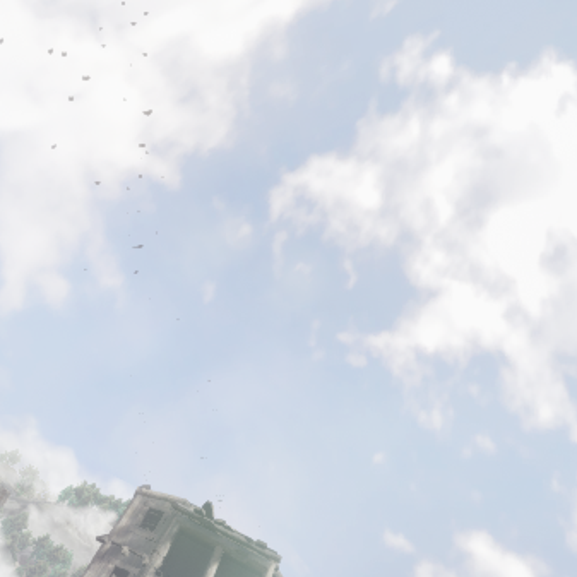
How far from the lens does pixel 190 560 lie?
24.5 metres

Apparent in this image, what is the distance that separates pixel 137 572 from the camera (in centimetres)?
2172

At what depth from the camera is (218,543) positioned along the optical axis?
23114 mm

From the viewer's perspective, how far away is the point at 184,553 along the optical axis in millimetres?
24617

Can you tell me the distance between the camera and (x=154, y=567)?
21856 millimetres

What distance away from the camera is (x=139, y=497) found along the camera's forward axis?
24.1m

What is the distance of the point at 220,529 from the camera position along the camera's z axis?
76.9 ft
